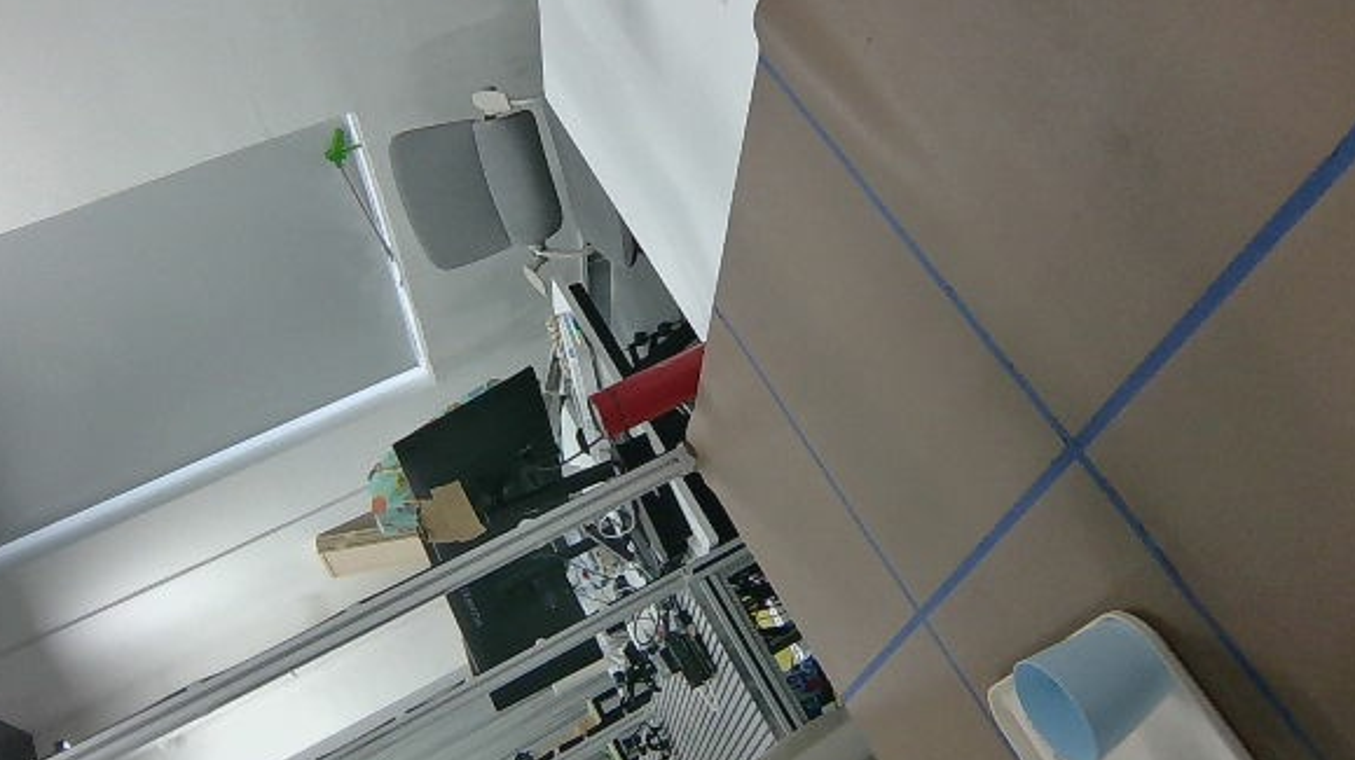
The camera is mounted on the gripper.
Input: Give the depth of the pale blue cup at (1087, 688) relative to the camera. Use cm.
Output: 68.0 cm
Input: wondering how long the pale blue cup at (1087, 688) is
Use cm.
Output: 9.8 cm
